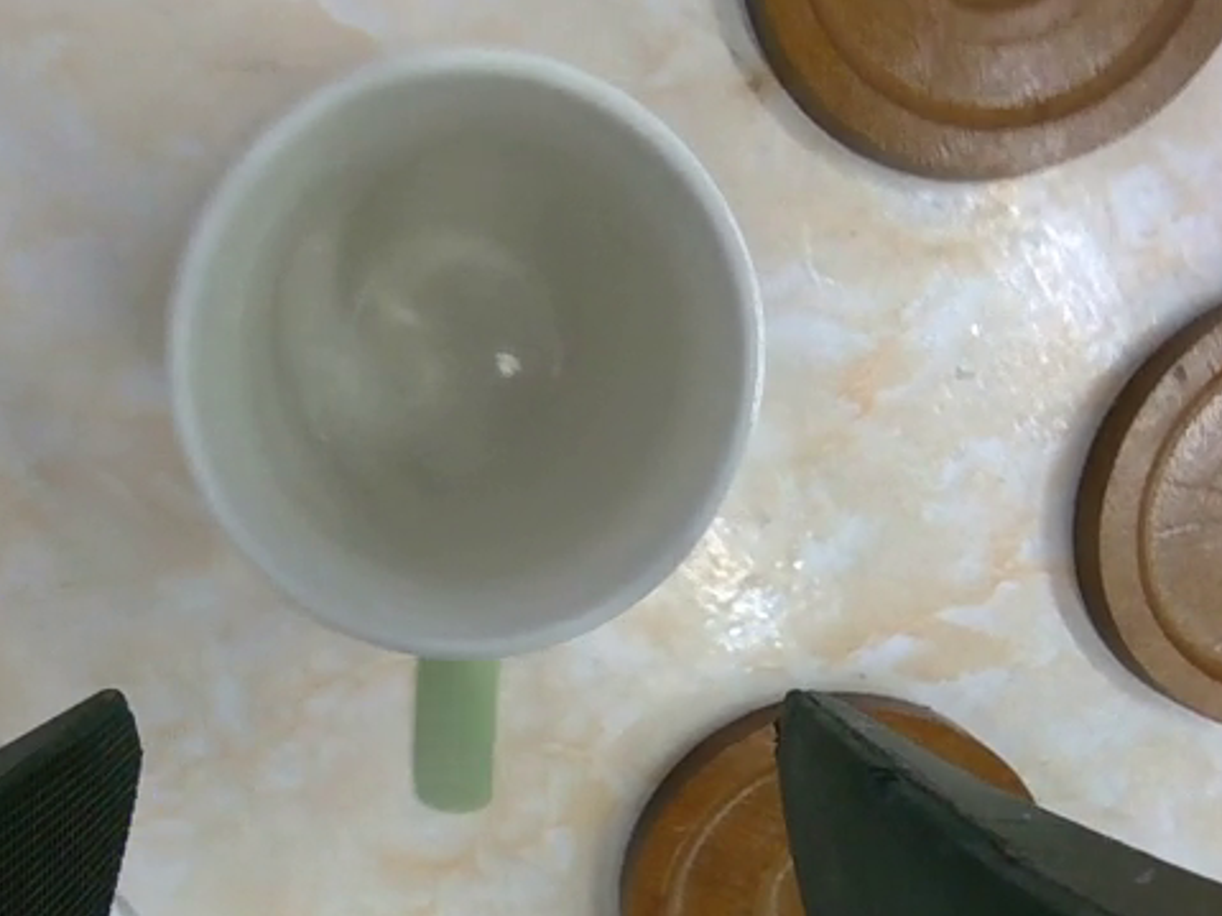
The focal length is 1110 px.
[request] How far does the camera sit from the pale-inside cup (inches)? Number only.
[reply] 10.1
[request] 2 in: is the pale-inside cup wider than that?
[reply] yes
